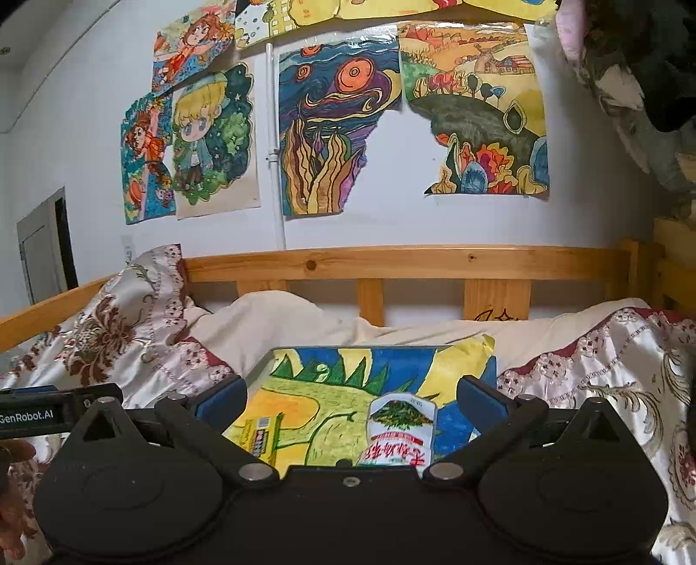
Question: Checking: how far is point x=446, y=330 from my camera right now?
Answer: Around 50.6 centimetres

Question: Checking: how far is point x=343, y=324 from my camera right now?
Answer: Around 57.5 centimetres

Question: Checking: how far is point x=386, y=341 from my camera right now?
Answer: Around 51.8 centimetres

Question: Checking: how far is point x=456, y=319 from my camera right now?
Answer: Around 57.1 centimetres

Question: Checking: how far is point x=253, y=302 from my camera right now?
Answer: Around 58.7 centimetres

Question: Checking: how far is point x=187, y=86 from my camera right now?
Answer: Around 61.4 centimetres

